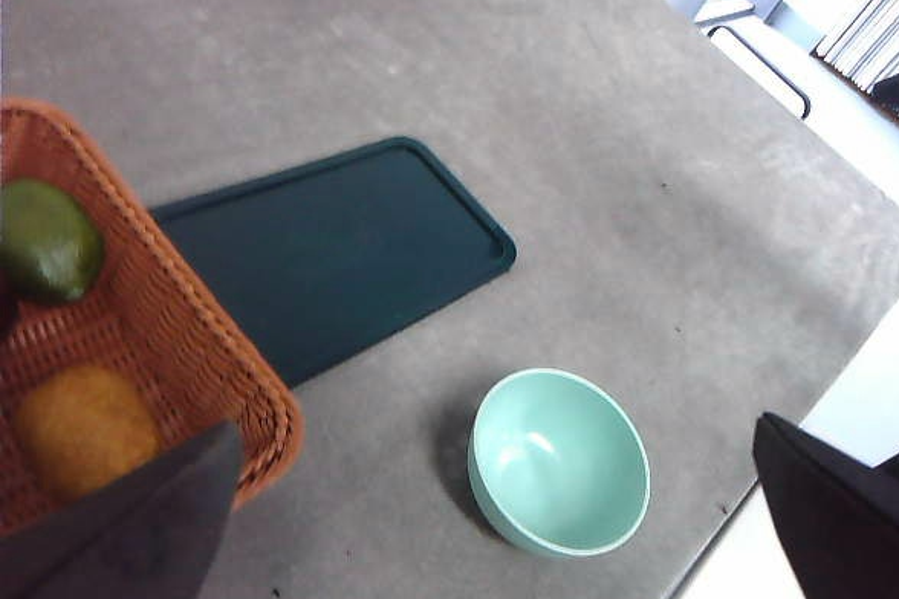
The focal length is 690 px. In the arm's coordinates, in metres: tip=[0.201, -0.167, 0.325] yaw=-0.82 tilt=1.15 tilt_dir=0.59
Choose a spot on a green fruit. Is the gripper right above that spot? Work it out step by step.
Green fruit: pixel (46, 240)
Where the gripper would land: below the picture
Offset right in the picture ≈ -0.181 m
Offset up in the picture ≈ 0.210 m
Picture right, in the arm's axes = (cos(yaw), sin(yaw)) = (cos(-0.82), sin(-0.82)) = (0.682, -0.731)
Picture up, in the arm's axes = (-sin(yaw), cos(yaw)) = (0.731, 0.682)
Move = offset right * picture right + offset up * picture up = -0.181 * (0.682, -0.731) + 0.210 * (0.731, 0.682) = (0.030, 0.276) m
Goal = tip + move = (0.201, -0.167) + (0.030, 0.276) = (0.231, 0.109) m
Distance to move = sqrt(0.030^2 + 0.276^2) = 0.278 m
Lined up (within 0.02 m)? 0.278 >= 0.02, so no
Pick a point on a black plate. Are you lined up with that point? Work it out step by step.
Black plate: pixel (329, 249)
Where the gripper would land: below the picture
Offset right in the picture ≈ -0.036 m
Offset up in the picture ≈ 0.306 m
Picture right, in the arm's axes = (cos(yaw), sin(yaw)) = (cos(-0.82), sin(-0.82)) = (0.682, -0.731)
Picture up, in the arm's axes = (-sin(yaw), cos(yaw)) = (0.731, 0.682)
Move = offset right * picture right + offset up * picture up = -0.036 * (0.682, -0.731) + 0.306 * (0.731, 0.682) = (0.199, 0.235) m
Goal = tip + move = (0.201, -0.167) + (0.199, 0.235) = (0.400, 0.068) m
Distance to move = sqrt(0.199^2 + 0.235^2) = 0.308 m
Lined up (within 0.02 m)? 0.308 >= 0.02, so no
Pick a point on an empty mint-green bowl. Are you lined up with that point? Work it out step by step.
Empty mint-green bowl: pixel (557, 462)
Where the gripper would land: below the picture
Offset right in the picture ≈ 0.143 m
Offset up in the picture ≈ 0.168 m
Picture right, in the arm's axes = (cos(yaw), sin(yaw)) = (cos(-0.82), sin(-0.82)) = (0.682, -0.731)
Picture up, in the arm's axes = (-sin(yaw), cos(yaw)) = (0.731, 0.682)
Move = offset right * picture right + offset up * picture up = 0.143 * (0.682, -0.731) + 0.168 * (0.731, 0.682) = (0.220, 0.010) m
Goal = tip + move = (0.201, -0.167) + (0.220, 0.010) = (0.421, -0.157) m
Distance to move = sqrt(0.220^2 + 0.010^2) = 0.220 m
Lined up (within 0.02 m)? 0.220 >= 0.02, so no
